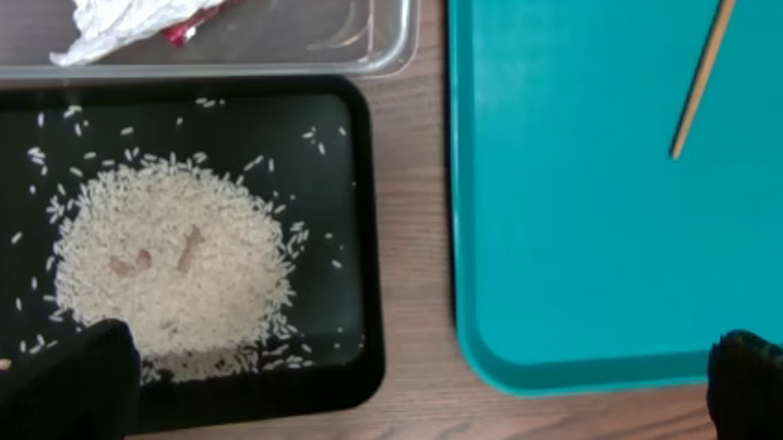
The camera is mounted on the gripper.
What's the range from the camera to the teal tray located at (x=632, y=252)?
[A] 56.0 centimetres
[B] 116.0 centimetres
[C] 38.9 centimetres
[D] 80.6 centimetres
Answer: C
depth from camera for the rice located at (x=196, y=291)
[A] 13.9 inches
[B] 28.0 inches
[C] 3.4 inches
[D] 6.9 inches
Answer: A
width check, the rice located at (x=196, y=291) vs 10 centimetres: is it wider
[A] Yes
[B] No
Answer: A
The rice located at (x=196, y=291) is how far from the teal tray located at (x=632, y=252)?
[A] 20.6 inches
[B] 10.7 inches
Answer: B
